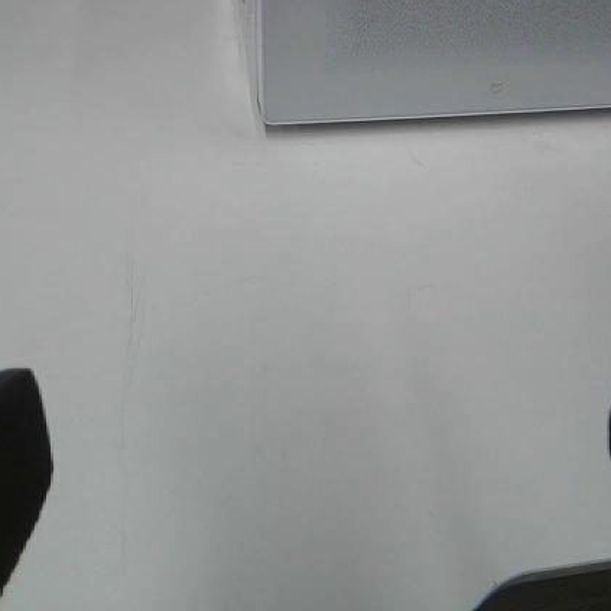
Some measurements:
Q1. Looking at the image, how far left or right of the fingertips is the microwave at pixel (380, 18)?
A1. 3.6cm right

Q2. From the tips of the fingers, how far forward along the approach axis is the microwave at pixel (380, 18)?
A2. About 38.8cm

